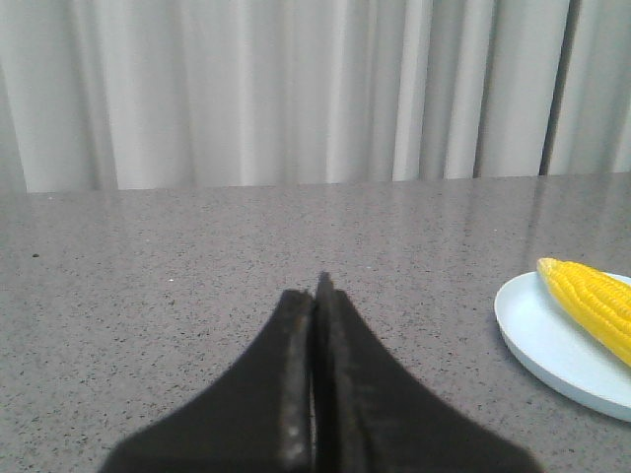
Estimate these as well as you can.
At what distance from the camera does point (505, 107) appear, in mm? Answer: ~764 mm
closest to cam between point (163, 451) and point (458, 208)? Answer: Point (163, 451)
For point (446, 52) and point (28, 293), how much farther from the camera is the first, in mm? Answer: ~266 mm
In this picture, how far from the camera is point (494, 124), in mm? Answer: ~780 mm
Has point (237, 26) got more than 1000 mm of space between it and the camera? Answer: No
